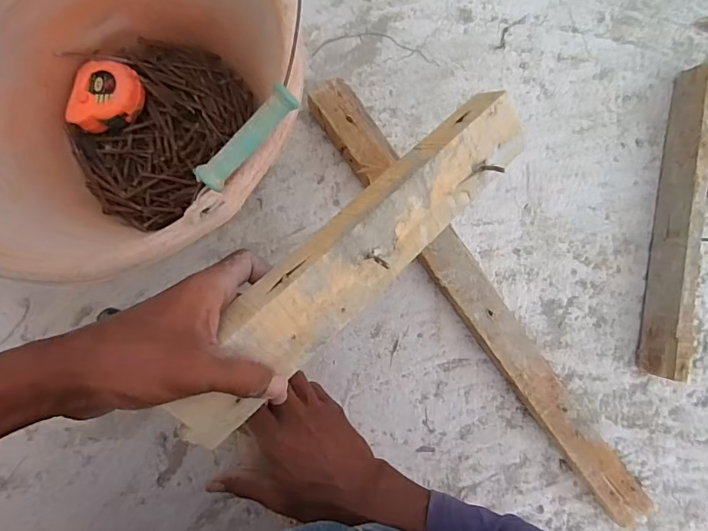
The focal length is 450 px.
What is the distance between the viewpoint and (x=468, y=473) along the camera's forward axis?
0.528m

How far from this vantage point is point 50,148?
43.4cm

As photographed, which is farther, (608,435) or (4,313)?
(608,435)

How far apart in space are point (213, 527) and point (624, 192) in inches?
24.04

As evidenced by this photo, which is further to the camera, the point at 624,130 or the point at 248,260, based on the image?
the point at 624,130

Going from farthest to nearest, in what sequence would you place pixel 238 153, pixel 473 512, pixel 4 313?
pixel 4 313
pixel 473 512
pixel 238 153

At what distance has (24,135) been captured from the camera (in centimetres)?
41.0

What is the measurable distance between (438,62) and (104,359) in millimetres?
452

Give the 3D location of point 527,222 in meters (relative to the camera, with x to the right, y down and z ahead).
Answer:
(0.209, -0.052, 0.529)

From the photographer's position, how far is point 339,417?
1.421 ft

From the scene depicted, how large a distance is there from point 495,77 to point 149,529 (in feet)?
2.058

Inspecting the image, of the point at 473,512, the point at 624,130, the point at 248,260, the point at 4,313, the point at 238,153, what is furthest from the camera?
the point at 624,130

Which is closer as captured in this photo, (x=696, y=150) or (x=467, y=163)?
(x=467, y=163)

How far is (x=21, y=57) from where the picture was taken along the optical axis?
0.402 metres

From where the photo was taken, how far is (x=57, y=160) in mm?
439

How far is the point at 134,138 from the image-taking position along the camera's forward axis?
46.3 cm

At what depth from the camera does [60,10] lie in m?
0.398

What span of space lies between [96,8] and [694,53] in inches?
25.94

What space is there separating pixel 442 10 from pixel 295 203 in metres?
0.280

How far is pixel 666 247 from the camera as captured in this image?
1.687 feet

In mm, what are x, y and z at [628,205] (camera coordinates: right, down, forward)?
(343, -75, 538)

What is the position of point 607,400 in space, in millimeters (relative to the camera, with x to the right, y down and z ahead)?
(318, 169, 541)

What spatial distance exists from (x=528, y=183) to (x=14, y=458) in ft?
2.038
